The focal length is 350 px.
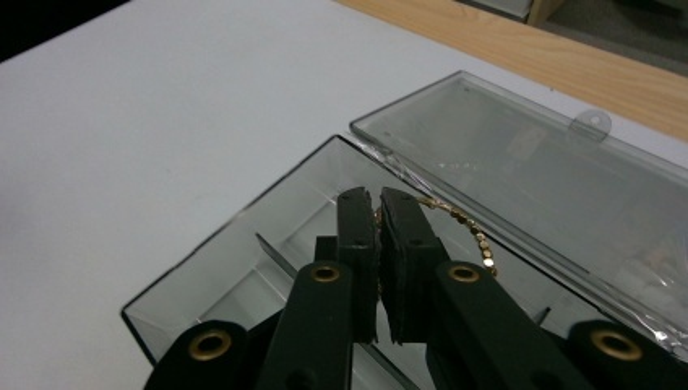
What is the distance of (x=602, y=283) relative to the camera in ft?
0.427

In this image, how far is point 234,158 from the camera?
238 millimetres

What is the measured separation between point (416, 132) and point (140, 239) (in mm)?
172

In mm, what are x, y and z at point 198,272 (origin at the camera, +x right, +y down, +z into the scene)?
(-64, 34, 156)

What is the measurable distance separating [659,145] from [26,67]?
0.510m

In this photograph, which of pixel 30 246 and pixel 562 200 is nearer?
pixel 562 200

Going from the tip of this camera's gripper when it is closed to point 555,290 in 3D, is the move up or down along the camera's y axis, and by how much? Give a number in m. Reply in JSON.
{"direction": "down", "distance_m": 0.029}

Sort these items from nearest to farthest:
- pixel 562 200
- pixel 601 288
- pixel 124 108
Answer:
pixel 601 288
pixel 562 200
pixel 124 108

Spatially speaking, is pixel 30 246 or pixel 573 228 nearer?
pixel 573 228

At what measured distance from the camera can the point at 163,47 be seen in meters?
0.326

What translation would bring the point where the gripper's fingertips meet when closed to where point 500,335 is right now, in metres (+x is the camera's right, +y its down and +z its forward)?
(0.015, 0.015, -0.059)

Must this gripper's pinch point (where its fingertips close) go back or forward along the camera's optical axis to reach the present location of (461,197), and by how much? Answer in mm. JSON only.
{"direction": "forward", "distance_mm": 41}

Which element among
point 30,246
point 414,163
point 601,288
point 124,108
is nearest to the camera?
point 601,288

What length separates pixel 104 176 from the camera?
0.788ft

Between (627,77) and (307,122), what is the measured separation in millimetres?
252

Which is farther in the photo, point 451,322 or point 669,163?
point 669,163

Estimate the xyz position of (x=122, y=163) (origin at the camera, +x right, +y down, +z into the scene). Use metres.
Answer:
(-0.155, -0.022, 0.246)

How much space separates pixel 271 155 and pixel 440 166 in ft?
0.377

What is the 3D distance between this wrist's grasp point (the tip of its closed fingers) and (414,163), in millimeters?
63

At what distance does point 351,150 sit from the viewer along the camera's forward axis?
6.94 inches

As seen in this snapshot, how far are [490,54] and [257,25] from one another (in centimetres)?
21.5

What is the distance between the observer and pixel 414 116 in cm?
20.9

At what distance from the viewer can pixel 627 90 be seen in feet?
0.876

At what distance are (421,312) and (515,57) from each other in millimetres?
297

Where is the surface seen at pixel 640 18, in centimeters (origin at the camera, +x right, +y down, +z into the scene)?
(110.3, -65.3, 130.4)

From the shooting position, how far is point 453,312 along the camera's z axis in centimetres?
6.1

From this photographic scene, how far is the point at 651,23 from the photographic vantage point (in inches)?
50.45
